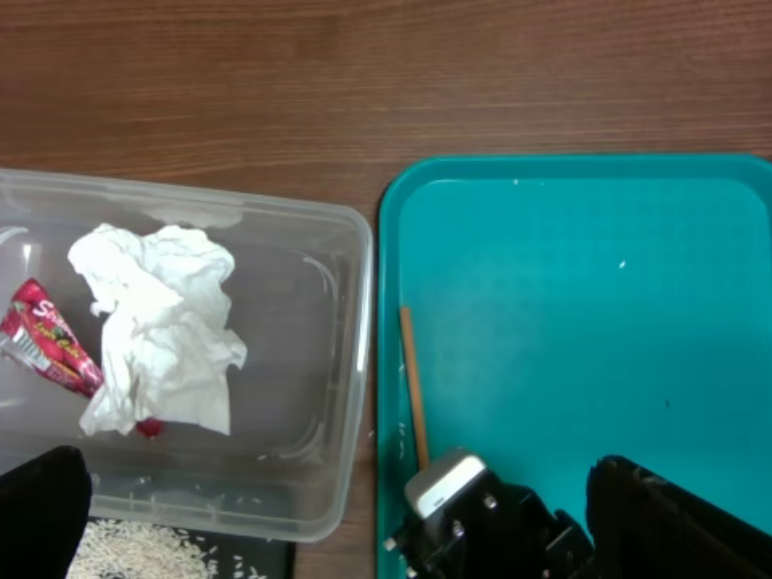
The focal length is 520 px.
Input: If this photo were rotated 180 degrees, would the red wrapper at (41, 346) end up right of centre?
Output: yes
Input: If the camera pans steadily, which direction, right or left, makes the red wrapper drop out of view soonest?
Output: right
